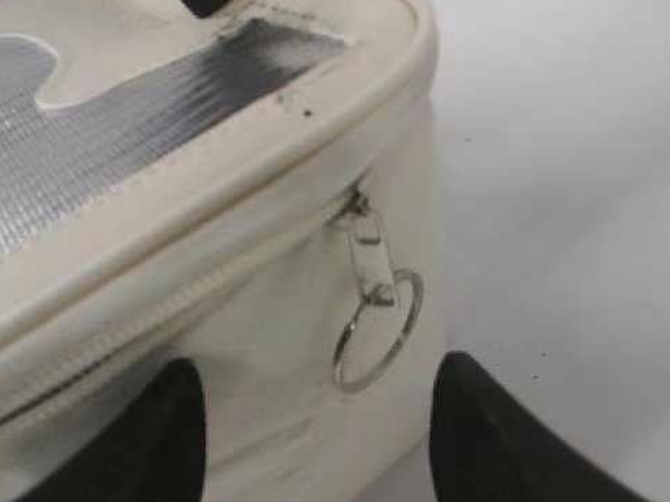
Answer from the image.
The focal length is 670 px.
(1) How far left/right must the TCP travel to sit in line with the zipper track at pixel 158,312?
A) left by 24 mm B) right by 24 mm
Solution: A
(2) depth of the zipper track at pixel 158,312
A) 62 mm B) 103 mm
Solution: B
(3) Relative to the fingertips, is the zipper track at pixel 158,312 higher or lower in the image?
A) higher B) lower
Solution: A
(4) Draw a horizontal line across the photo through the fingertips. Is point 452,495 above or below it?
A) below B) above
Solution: A
